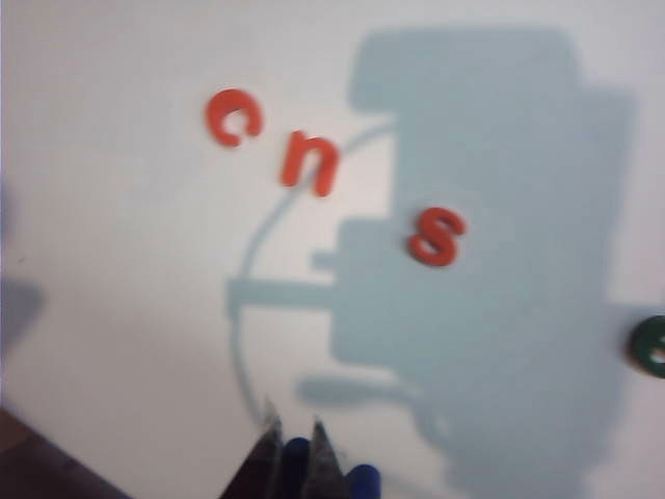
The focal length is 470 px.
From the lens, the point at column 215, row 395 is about twenty-three centimetres away.
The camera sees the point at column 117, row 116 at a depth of twenty-one centimetres.
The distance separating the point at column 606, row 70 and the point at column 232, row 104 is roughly fifteen centimetres.
